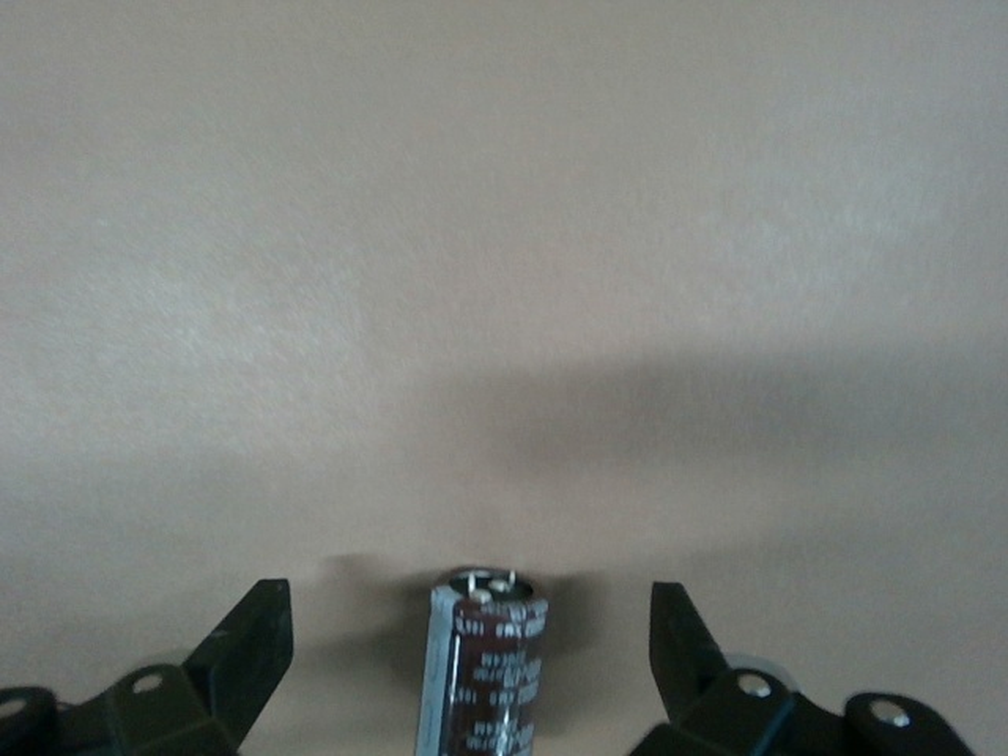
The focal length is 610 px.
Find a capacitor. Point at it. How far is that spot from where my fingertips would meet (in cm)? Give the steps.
Where the fingertips would meet: pixel (470, 615), depth ≈ 16.4 cm
Capacitor: pixel (489, 613), depth ≈ 14.3 cm
Forward = object depth - fingertip depth = 14.3 - 16.4 = -2.1 cm
Right of the fingertips ≈ 0.6 cm
Down from the fingertips ≈ -0.9 cm
Straight-line distance = √(forward² + right² + down²) = √((-2.1)² + 0.6² + (-0.9)²) = 2.4 cm
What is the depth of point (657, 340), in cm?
16.8
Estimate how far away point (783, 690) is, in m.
0.10
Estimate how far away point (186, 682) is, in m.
0.10
